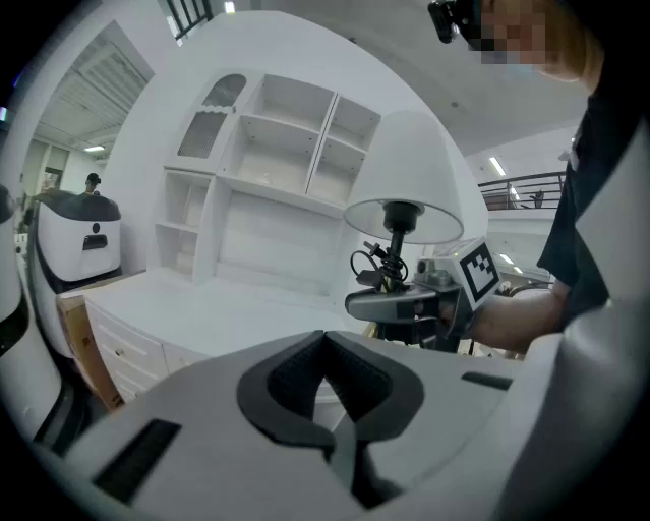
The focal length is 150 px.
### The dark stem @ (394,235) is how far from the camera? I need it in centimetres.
Looks like 19.8 centimetres.

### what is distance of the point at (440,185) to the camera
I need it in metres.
Looks like 0.129 metres.

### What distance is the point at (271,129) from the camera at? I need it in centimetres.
Looks like 59.9 centimetres.

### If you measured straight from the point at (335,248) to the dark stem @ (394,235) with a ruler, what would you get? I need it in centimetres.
Straight line: 75.1 centimetres.

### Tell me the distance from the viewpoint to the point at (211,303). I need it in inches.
It's about 19.8 inches away.

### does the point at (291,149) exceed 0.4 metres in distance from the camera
Yes

